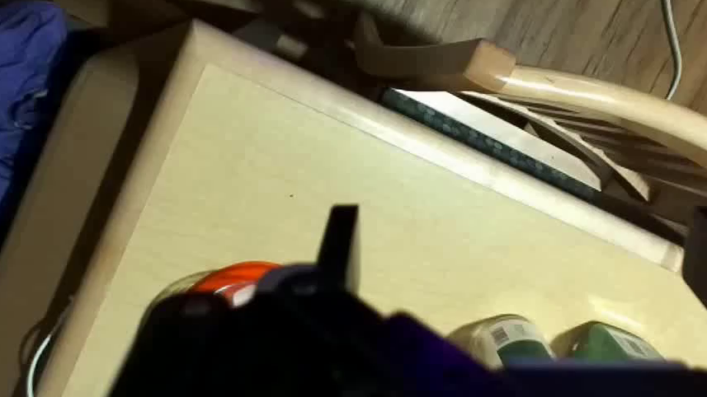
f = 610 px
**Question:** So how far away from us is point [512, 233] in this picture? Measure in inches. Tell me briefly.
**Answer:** The range from the camera to point [512, 233] is 23.8 in.

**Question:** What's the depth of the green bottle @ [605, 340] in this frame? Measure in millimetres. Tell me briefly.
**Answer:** Relative to the camera, the green bottle @ [605, 340] sits at a depth of 619 mm.

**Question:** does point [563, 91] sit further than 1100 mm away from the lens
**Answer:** No

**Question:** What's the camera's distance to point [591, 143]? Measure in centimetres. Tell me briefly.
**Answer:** The distance between the lens and point [591, 143] is 78.6 cm.

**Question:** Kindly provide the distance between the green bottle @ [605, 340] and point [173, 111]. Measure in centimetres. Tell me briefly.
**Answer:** The segment joining the green bottle @ [605, 340] and point [173, 111] has a length of 48.0 cm.

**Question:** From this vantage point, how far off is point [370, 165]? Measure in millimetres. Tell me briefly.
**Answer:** Point [370, 165] lies at roughly 569 mm from the camera.

